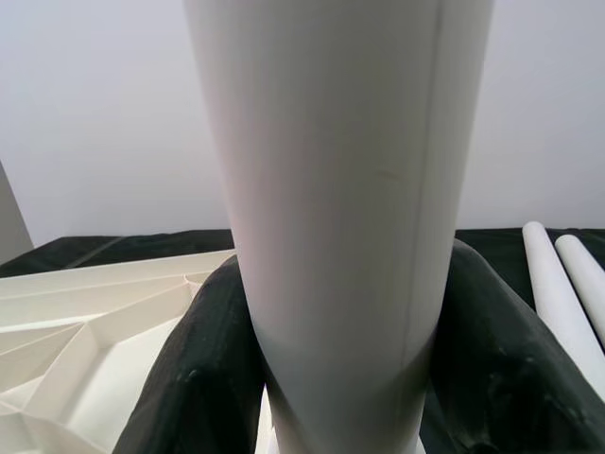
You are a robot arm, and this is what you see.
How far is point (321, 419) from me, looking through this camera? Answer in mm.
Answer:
67mm
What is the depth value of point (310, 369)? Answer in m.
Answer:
0.062m
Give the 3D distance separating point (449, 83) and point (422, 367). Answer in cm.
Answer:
4.6cm
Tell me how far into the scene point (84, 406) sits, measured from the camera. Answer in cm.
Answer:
27.9cm
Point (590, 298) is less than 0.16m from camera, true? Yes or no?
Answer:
No
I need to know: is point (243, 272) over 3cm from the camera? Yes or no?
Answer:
Yes
